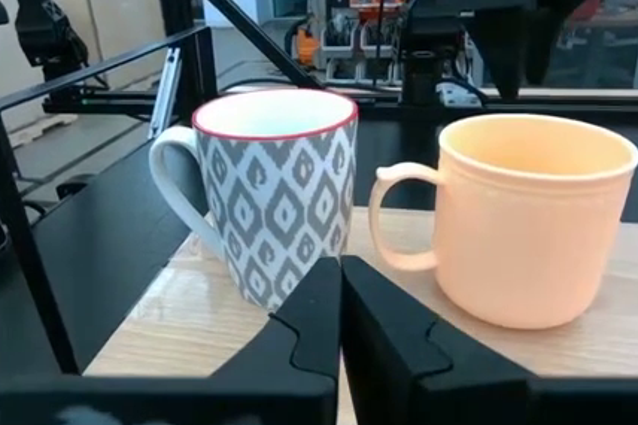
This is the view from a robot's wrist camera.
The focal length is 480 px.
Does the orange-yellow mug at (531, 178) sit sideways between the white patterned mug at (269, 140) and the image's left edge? No.
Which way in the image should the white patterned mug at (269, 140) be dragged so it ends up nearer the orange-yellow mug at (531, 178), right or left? Right.
